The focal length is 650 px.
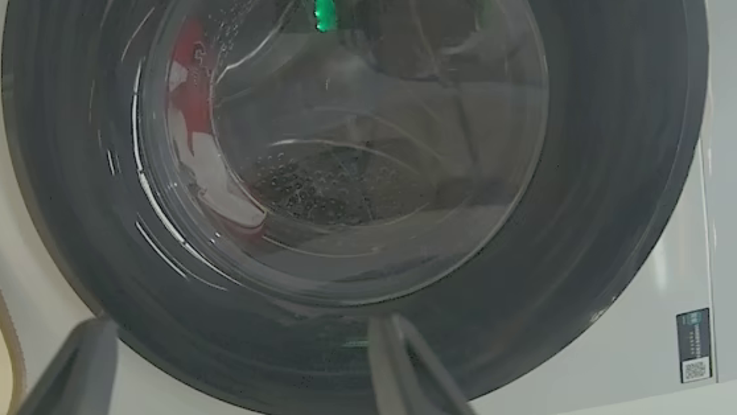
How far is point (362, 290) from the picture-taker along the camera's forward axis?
482 millimetres

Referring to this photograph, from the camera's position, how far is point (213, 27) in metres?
0.42

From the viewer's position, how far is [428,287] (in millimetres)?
476

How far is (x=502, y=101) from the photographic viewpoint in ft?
1.48

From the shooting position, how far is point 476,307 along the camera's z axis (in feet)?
1.53

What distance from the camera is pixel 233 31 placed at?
42.4cm

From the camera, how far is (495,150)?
462 mm

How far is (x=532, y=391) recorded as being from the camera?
0.53m

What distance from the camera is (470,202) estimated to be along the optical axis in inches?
18.56
